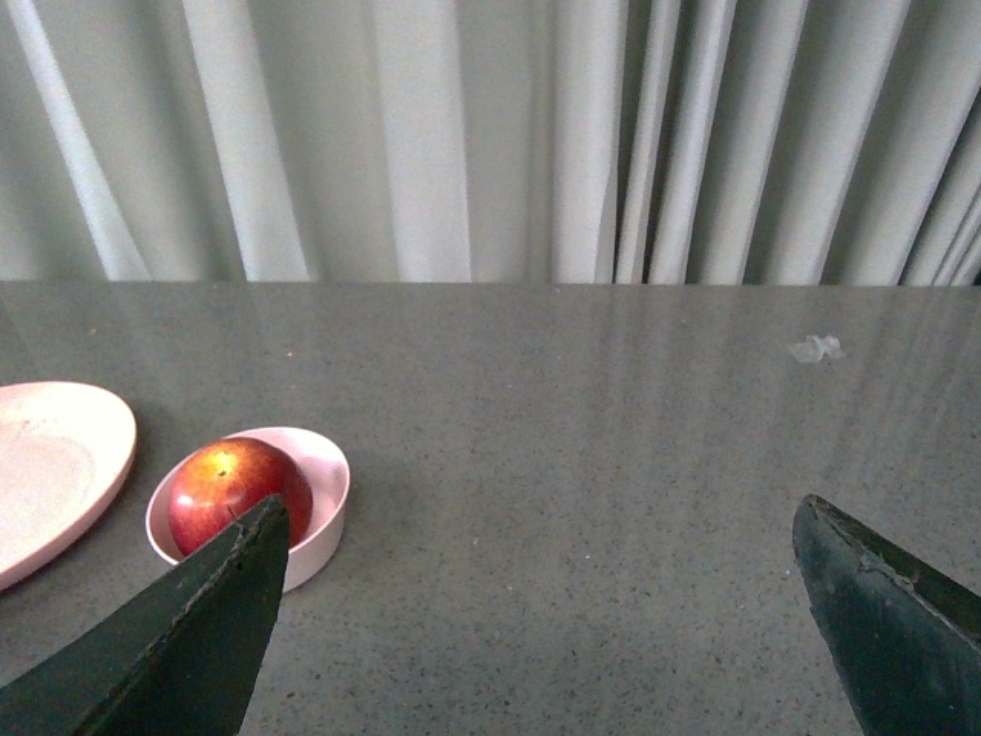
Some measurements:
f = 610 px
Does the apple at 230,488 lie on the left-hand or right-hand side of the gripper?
left
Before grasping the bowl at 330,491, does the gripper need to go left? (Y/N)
Y
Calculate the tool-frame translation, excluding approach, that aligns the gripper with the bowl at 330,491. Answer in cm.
11.5 centimeters left, then 19.8 centimeters down
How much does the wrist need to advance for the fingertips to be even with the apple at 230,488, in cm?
17.9 centimeters
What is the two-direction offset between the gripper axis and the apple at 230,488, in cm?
15.0 centimeters left, then 14.9 centimeters down
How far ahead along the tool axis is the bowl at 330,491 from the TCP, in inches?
9.2 inches
